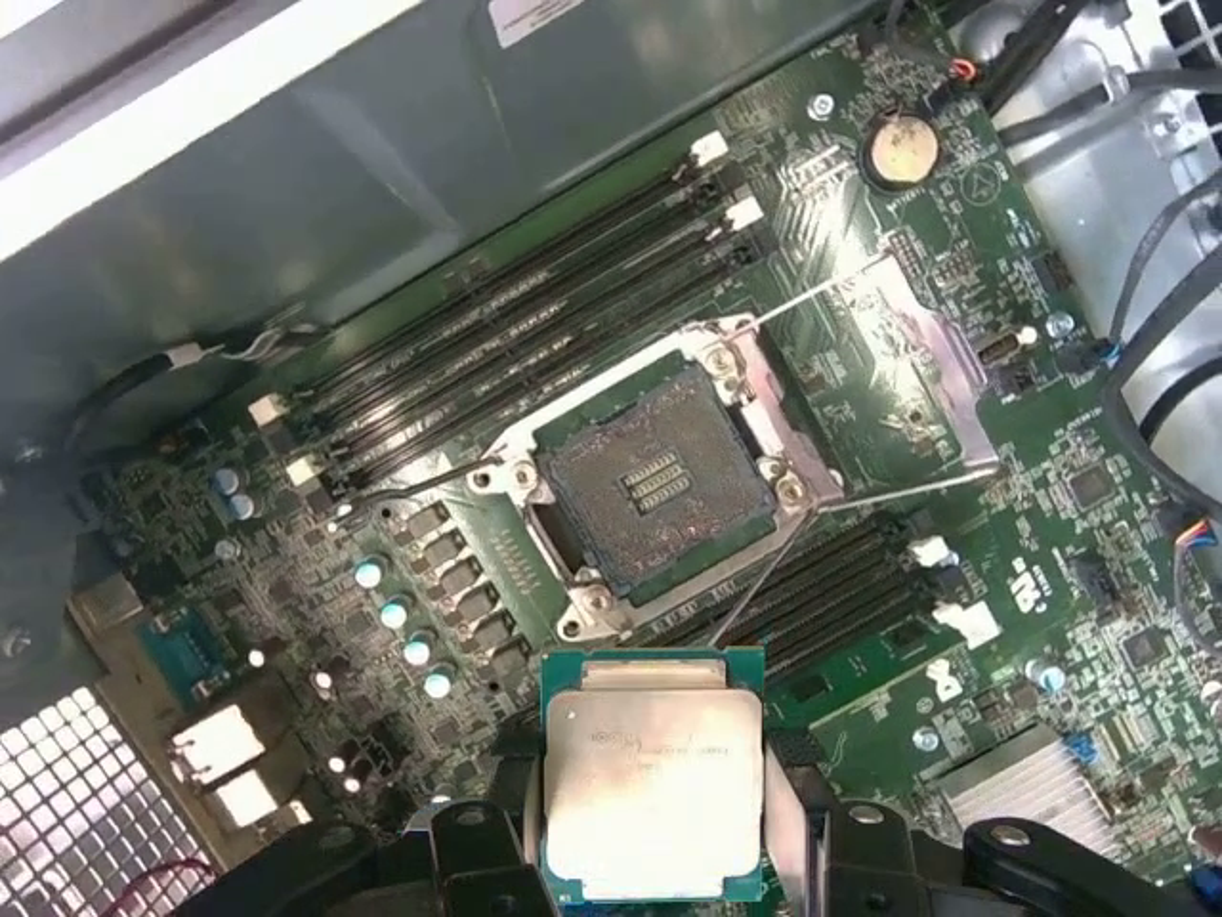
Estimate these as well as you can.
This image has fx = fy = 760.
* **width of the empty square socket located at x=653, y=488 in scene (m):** 0.059
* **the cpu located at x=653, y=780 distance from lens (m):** 0.143
